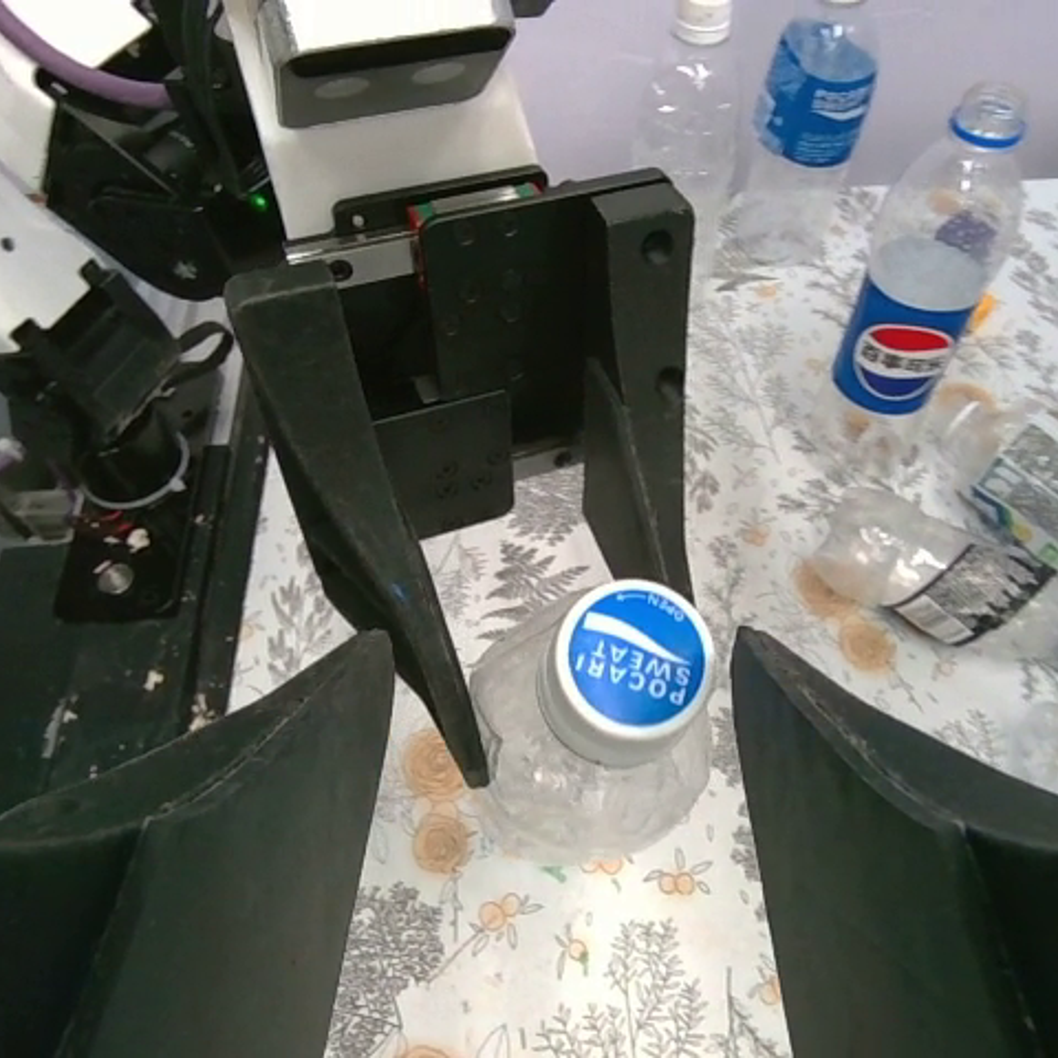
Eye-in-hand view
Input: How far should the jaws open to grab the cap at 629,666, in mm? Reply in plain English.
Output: That'd be about 28 millimetres.
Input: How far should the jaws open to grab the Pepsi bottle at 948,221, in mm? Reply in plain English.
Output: That'd be about 57 millimetres.
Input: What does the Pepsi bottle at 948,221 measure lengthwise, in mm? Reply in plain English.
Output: Probably 218 millimetres.
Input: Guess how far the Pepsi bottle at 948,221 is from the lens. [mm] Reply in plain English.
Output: Estimated at 390 millimetres.
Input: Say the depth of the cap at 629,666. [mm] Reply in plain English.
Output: I'd estimate 150 millimetres.
